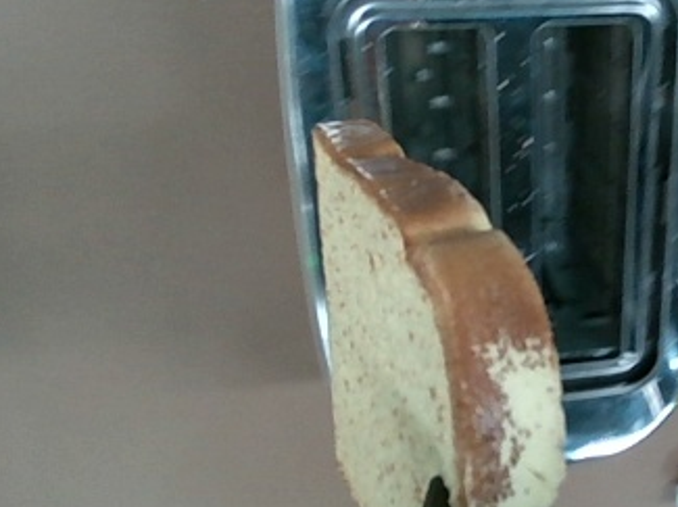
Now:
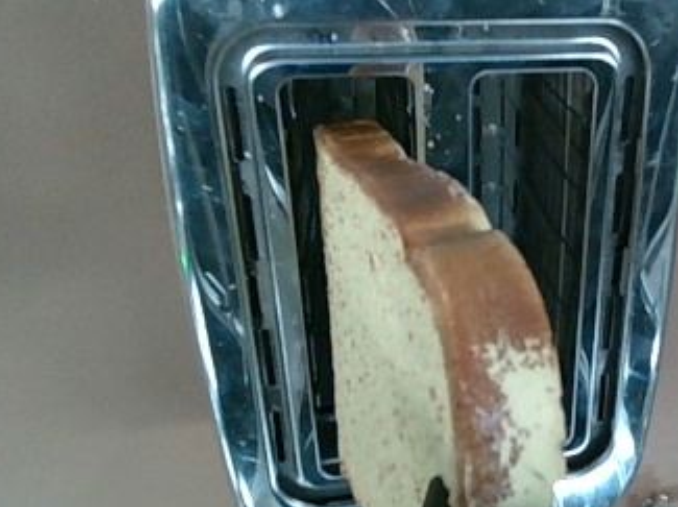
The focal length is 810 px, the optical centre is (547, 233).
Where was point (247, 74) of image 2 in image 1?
[355, 28]
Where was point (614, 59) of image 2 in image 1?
[652, 13]
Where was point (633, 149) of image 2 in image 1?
[671, 89]
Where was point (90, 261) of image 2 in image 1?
[195, 232]
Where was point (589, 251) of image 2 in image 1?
[635, 183]
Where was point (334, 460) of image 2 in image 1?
hidden
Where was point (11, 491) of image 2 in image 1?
[122, 443]
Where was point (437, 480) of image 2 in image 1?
on the gripper
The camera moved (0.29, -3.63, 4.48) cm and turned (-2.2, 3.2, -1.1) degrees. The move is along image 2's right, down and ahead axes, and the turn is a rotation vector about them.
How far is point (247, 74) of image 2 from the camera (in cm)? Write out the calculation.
In image 1: (355, 28)
Lens distortion: small
Corrected for the turn = (355, 28) rotated by (2.2, -3.2, 1.1) degrees = (309, -13)
Disparity in y = -13 − 74 = -87 px
Pixels from centre = -13 − 233 = -246 px
Depth = (focal length × move down − pixels from centre × move ahead) / disparity = (810 × (-3.63) − (-246) × 4.48) / (-87) = (-2940.3 − (-1102.08)) / (-87) = -1838.22 / (-87) = 21.1 cm
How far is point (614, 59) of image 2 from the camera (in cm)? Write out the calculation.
In image 1: (652, 13)
Lens distortion: small
Corrected for the turn = (652, 13) rotated by (2.2, -3.2, 1.1) degrees = (612, -18)
Disparity in y = -18 − 59 = -77 px
Pixels from centre = -18 − 233 = -251 px
Depth = (focal length × move down − pixels from centre × move ahead) / disparity = (810 × (-3.63) − (-251) × 4.48) / (-77) = (-2940.3 − (-1124.48)) / (-77) = -1815.82 / (-77) = 23.6 cm
